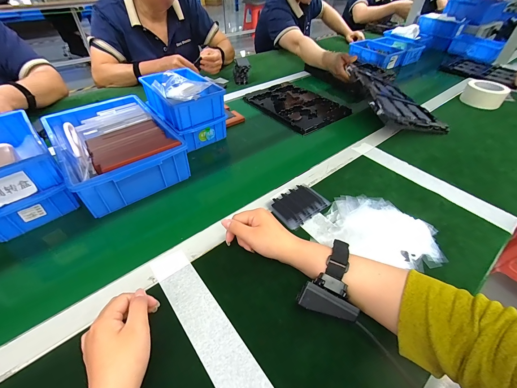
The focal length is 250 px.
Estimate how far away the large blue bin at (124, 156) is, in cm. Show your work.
Opposite edges: (67, 186), (181, 139)
Real span ≈ 26.5 cm
Span in pixels = sqrt((181 - 67)^2 + (186 - 139)^2) = 123 px
Distance from the camera = focal length * real span / span in pixels = 250 * 26.5 / 123 = 53.9 cm
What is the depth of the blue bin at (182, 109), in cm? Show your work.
Opposite edges: (145, 92), (225, 92)
Real span ≈ 19.6 cm
Span in pixels = 225 - 145 = 80 px
Distance from the camera = focal length * real span / span in pixels = 250 * 19.6 / 80 = 61.2 cm
